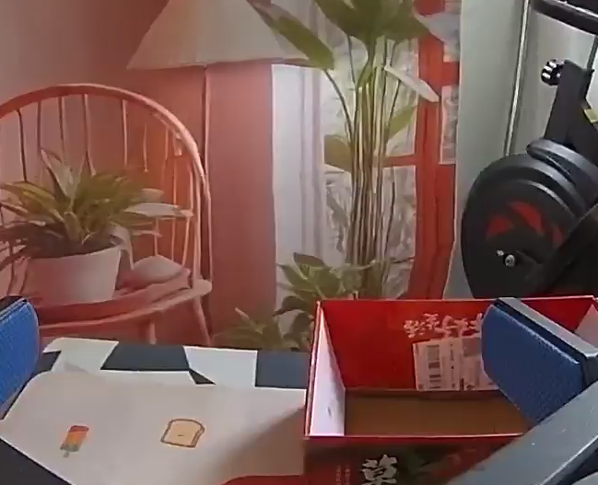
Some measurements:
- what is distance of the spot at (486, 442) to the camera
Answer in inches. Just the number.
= 20.3
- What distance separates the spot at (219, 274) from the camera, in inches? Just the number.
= 44.4
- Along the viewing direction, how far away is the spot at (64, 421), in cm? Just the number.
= 72.8
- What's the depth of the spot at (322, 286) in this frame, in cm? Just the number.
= 122.5
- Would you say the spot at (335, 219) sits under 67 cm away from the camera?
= No
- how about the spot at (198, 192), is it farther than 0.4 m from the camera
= Yes
